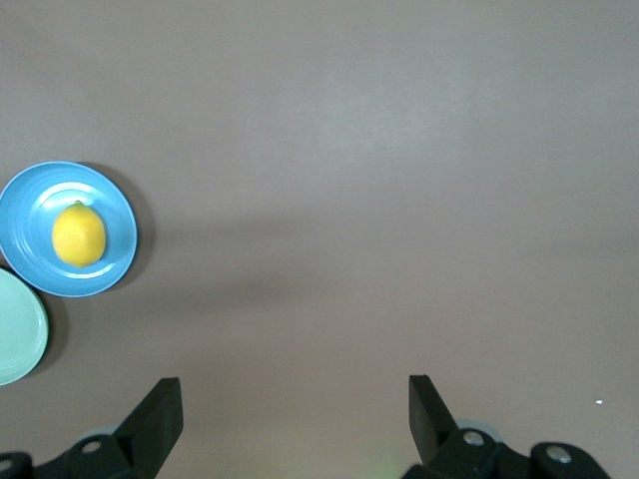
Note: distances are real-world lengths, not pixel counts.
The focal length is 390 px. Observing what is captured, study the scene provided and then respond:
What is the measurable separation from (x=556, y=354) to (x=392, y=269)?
0.313 m

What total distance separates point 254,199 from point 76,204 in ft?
0.804

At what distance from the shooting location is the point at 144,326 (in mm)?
603

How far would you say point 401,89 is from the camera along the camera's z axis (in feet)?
1.784

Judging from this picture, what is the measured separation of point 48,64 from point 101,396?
507 millimetres

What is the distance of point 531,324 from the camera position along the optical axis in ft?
2.027

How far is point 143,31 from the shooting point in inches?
20.53

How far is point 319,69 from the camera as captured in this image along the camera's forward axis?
53.6cm

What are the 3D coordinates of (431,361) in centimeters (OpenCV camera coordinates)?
(17.8, 19.6, 62.6)

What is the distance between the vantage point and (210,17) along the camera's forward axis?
0.520 metres

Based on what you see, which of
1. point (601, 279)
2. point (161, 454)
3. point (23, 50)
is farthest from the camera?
point (601, 279)

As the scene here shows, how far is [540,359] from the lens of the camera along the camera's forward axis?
24.81 inches

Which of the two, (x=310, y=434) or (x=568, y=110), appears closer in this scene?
(x=568, y=110)

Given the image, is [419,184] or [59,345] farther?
[59,345]

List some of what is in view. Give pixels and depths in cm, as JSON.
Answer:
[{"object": "blue plate", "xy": [31, 215], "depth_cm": 55.2}]

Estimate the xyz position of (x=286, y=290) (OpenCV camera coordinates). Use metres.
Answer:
(-0.055, 0.077, 0.597)

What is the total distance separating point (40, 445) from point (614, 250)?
3.223 ft

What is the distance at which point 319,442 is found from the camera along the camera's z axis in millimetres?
650
